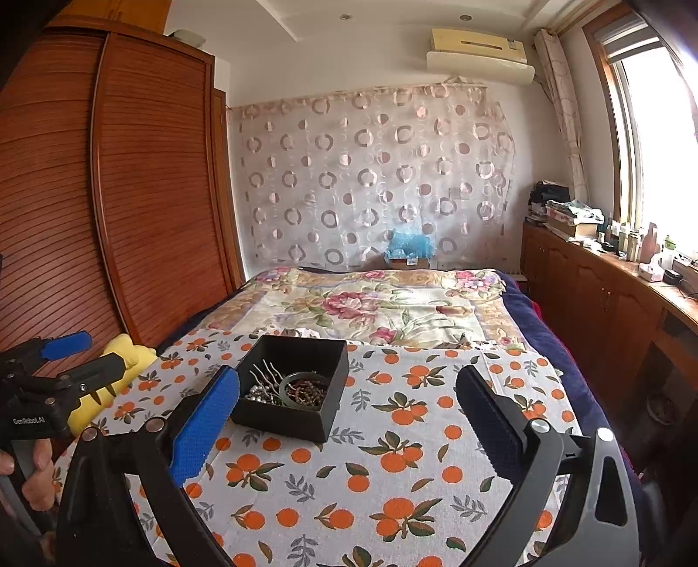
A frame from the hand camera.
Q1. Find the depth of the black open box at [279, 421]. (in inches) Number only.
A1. 10.2

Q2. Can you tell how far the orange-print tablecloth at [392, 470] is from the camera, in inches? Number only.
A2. 8.8

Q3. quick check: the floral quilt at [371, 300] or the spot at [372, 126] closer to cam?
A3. floral quilt at [371, 300]

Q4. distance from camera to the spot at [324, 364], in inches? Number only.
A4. 14.1

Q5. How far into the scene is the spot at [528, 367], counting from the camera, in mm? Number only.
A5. 325

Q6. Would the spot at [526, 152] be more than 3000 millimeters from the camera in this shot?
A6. no

